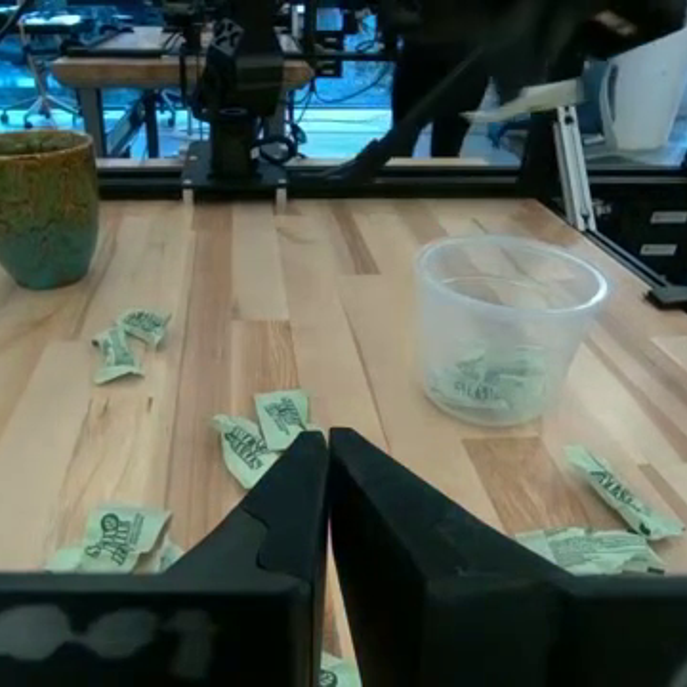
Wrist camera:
Relative to my fingertips, how far to the side is the cup at column 27, row 170?
Options: right: 20.2 cm | left: 20.2 cm
Answer: left: 20.2 cm
Relative to my fingertips, how far to the side is the green packet at column 645, row 521?
Options: right: 17.5 cm | left: 17.5 cm
Answer: right: 17.5 cm
In the gripper's frame of reference, is the cup at column 27, row 170 up or down from the jaws' axis, and how much?
Options: down: 2.4 cm | up: 2.4 cm
Answer: up: 2.4 cm
Still short of the cup at column 27, row 170 after the jaws advance 70 cm straight ahead?
Options: Yes | No
Answer: No
